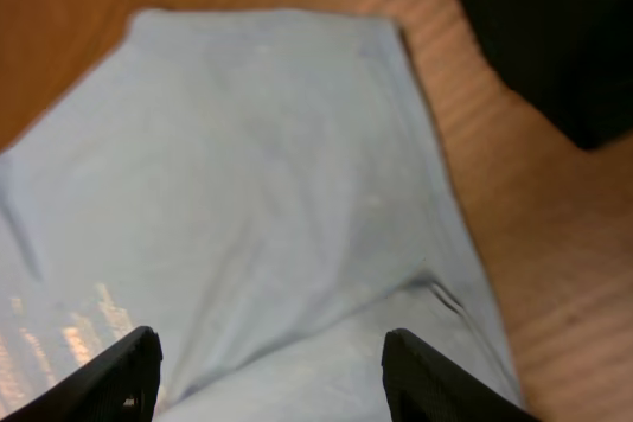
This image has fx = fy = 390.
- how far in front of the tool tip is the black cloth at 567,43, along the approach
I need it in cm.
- roughly 8.2 cm
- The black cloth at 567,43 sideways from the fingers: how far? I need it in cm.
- 10.9 cm right
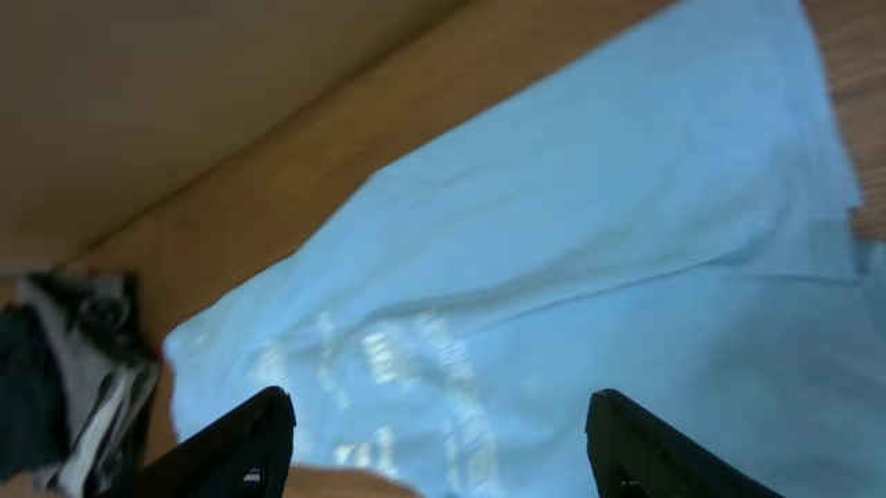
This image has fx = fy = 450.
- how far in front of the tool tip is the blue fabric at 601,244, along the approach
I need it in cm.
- roughly 19.0 cm
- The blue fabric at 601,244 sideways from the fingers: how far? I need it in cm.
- 10.2 cm right
